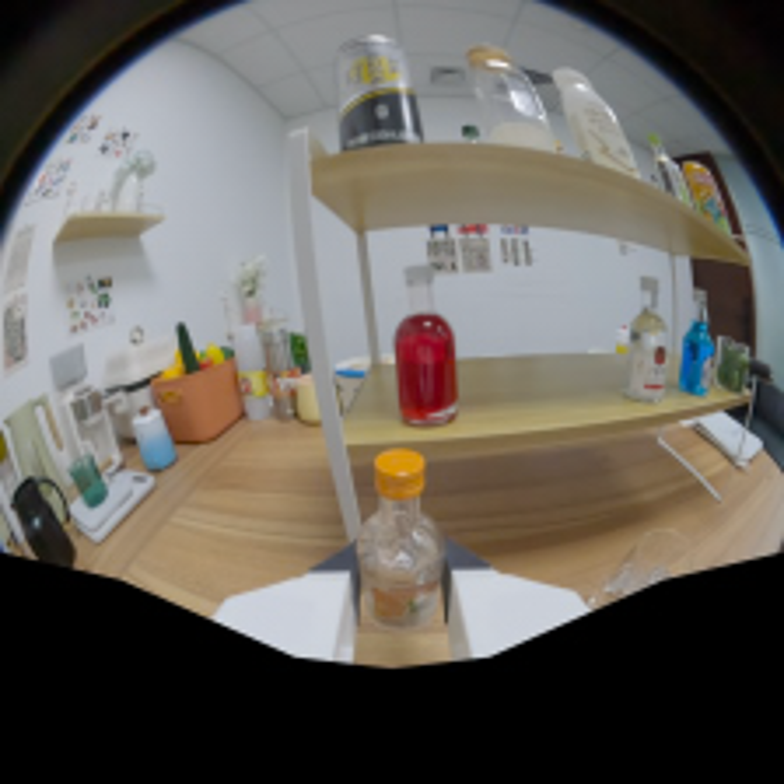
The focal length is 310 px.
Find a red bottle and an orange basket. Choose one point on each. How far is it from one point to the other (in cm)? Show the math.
Red bottle: pixel (421, 341), depth ~ 17.4 cm
Orange basket: pixel (194, 407), depth ~ 52.3 cm
Offset in the image plane ~ 41.9 cm
Depth offset = 52.3 - 17.4 = 34.9 cm
Total distance = sqrt(offset in the image plane**2 + depth offset**2) = sqrt(41.9**2 + 34.9**2) = 54.5 cm
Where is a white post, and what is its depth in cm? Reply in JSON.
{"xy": [299, 141], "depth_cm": 11.7}
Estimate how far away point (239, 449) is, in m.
0.526
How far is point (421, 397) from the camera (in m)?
0.183
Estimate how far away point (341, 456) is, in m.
0.180
